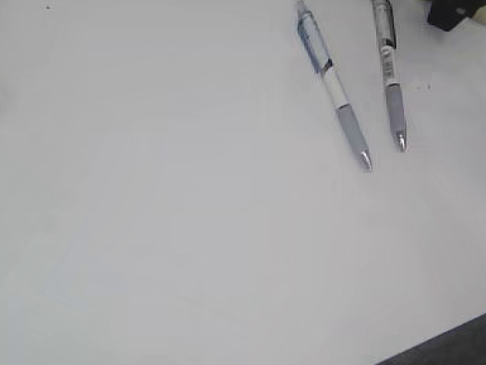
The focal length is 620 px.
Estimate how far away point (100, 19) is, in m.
0.46
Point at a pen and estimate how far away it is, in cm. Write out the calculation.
Location: (307, 27)
Opposite edges: (296, 4), (369, 169)
Span in pixels = √((369 - 296)² + (169 - 4)²) = 180 px
Real span ≈ 14.6 cm
Depth = focal length × real span / span in pixels = 620 × 14.6 / 180 = 50.3 cm
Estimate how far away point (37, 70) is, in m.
0.44
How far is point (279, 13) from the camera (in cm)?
49.2
